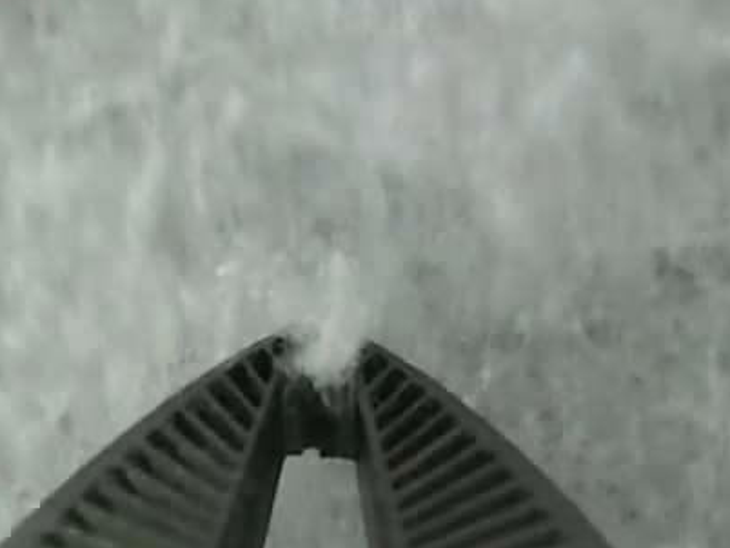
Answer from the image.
* **sensor-to-point (x=645, y=193) distance:** 15.3 cm
* **camera-to-point (x=35, y=88) distance:** 15.1 cm
* **point (x=315, y=518) observed depth:** 14.1 cm
* **range point (x=560, y=256) to point (x=35, y=88):** 10.2 cm
* **est. distance point (x=39, y=302) to point (x=315, y=518):** 6.1 cm
